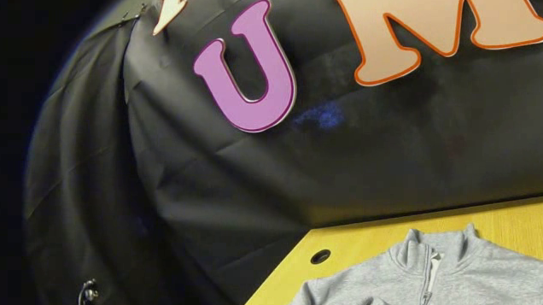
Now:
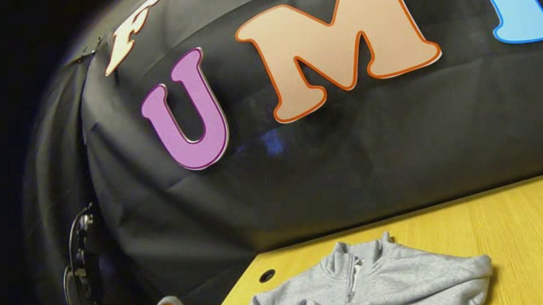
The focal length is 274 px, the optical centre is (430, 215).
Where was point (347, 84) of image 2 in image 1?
[447, 49]
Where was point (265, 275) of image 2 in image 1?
[319, 255]
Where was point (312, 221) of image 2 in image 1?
[382, 202]
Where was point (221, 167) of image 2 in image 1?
[282, 130]
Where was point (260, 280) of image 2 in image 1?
[312, 261]
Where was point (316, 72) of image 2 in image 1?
[410, 32]
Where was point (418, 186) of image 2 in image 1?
[513, 176]
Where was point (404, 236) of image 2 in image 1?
[490, 231]
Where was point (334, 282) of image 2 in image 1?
[406, 277]
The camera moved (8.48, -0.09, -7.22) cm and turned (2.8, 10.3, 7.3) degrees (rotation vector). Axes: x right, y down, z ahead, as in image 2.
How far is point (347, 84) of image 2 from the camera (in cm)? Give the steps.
In image 1: (447, 49)
Lens distortion: too large to triangulate
Depth by eye ≈ 48.1 cm
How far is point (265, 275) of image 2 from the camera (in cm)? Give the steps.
In image 1: (319, 255)
Lens distortion: too large to triangulate
Depth by eye ≈ 61.5 cm
